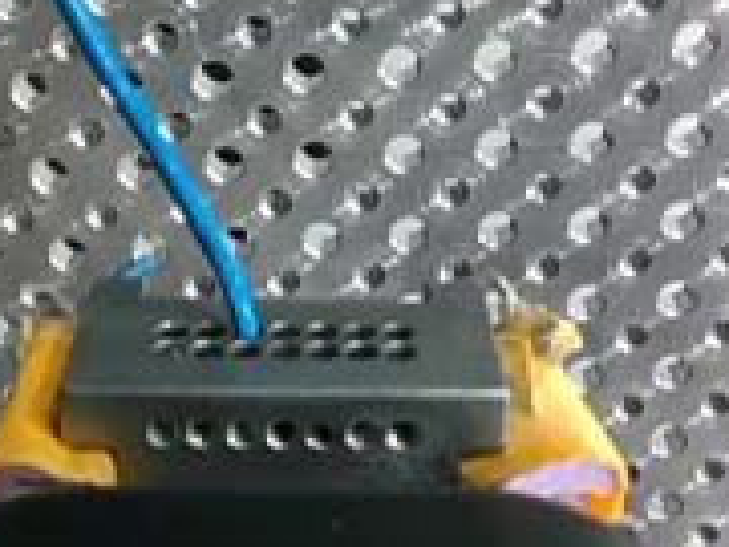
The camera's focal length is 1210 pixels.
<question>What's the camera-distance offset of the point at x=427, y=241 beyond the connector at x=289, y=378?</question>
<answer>The point at x=427, y=241 sits deeper in the scene than the connector at x=289, y=378, by 0.160 m.</answer>
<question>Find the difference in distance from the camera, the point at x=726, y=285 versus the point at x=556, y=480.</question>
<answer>The point at x=726, y=285 is farther from the camera than the point at x=556, y=480 by 0.165 m.</answer>
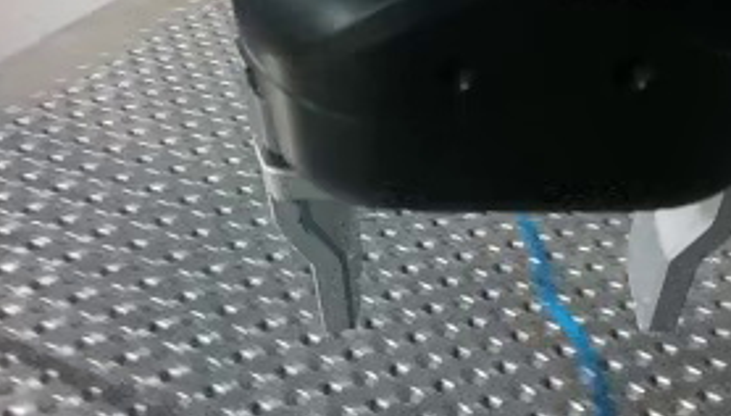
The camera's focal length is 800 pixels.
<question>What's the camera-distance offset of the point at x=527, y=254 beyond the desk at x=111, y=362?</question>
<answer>The point at x=527, y=254 sits deeper in the scene than the desk at x=111, y=362, by 0.060 m.</answer>
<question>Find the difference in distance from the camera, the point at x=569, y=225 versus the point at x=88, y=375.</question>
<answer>The point at x=569, y=225 is farther from the camera than the point at x=88, y=375 by 0.083 m.</answer>
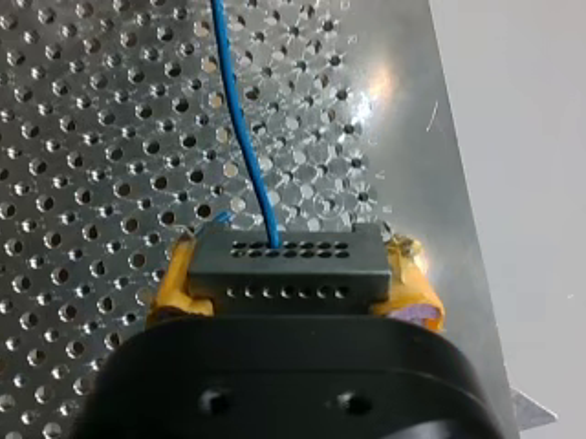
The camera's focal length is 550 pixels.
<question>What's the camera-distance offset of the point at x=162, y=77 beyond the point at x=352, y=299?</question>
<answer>The point at x=162, y=77 sits deeper in the scene than the point at x=352, y=299, by 0.186 m.</answer>
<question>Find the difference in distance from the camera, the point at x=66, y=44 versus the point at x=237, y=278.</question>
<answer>The point at x=66, y=44 is farther from the camera than the point at x=237, y=278 by 0.182 m.</answer>
